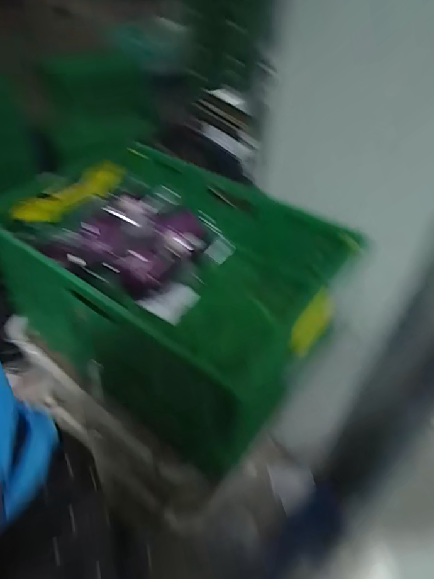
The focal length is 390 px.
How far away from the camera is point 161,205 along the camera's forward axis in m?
0.887

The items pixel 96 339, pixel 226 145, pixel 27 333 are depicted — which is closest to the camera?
pixel 96 339

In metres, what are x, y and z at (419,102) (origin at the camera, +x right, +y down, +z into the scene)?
(0.443, -0.410, 0.859)

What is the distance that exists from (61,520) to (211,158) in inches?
51.81

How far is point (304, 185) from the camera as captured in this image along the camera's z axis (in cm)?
103.5

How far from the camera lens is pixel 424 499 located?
0.518m

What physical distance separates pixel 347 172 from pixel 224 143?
0.532m

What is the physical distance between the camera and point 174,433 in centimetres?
74.9

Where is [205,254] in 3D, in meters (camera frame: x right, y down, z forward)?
(-0.027, -0.081, 0.912)

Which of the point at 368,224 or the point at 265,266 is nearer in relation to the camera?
the point at 265,266

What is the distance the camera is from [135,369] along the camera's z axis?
724 millimetres

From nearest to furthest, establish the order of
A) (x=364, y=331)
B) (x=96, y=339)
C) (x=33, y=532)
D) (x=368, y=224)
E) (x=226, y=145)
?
(x=33, y=532) → (x=96, y=339) → (x=364, y=331) → (x=368, y=224) → (x=226, y=145)

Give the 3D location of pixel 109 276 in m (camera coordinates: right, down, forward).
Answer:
(-0.232, -0.028, 0.844)

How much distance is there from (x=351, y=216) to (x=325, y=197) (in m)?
0.098

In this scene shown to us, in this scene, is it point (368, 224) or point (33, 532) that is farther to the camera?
point (368, 224)

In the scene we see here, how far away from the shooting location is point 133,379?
736 mm

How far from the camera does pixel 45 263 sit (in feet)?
2.063

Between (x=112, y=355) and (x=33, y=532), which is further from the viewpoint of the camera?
(x=112, y=355)

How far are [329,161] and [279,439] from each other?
851 millimetres

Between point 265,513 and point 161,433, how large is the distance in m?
0.747

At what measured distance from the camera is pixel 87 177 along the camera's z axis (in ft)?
3.075

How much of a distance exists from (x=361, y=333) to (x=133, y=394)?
0.498 meters

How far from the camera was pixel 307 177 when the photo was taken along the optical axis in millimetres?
1023
